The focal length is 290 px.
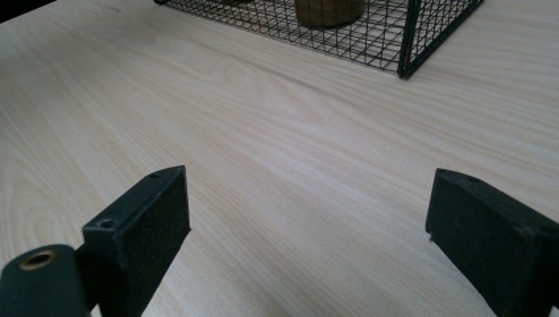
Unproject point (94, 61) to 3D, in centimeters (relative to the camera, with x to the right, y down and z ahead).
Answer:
(-20.8, -10.9, 32.0)

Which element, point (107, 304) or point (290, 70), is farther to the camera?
point (290, 70)

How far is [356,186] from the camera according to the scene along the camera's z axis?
0.513ft

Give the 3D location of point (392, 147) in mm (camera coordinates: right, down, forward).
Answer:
(67, -7, 169)

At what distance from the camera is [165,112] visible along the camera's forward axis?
232mm

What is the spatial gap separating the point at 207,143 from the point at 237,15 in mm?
206

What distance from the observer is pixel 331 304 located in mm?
121

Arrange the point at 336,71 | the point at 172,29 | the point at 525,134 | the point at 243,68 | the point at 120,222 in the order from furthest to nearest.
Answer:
the point at 172,29
the point at 243,68
the point at 336,71
the point at 525,134
the point at 120,222

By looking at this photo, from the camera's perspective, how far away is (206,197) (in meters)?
0.17

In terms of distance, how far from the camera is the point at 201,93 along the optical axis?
0.24 m

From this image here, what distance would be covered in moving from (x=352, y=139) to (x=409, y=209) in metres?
0.06

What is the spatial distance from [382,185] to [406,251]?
0.121 ft

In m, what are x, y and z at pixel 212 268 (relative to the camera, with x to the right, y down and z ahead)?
(-0.032, 0.054, 0.140)

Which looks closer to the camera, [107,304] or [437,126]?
[107,304]

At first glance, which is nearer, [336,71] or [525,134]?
[525,134]

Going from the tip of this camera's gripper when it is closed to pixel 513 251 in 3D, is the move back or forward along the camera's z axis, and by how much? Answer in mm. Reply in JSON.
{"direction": "back", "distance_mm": 49}

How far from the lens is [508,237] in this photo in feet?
0.21

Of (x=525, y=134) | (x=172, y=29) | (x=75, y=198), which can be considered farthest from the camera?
(x=172, y=29)

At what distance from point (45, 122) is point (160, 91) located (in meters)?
0.11

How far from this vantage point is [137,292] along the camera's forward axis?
65 mm

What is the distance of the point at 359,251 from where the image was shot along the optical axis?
133mm

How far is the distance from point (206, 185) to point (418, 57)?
18.1 cm

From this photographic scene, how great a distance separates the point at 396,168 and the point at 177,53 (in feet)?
0.81

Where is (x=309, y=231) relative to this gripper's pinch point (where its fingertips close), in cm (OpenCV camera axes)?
(0.6, 3.0, 3.2)

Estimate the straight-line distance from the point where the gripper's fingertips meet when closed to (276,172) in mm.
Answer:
61

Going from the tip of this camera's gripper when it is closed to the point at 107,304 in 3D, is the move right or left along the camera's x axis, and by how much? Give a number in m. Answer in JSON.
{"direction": "left", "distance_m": 0.047}

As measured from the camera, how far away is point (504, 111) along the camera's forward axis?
17.2 centimetres
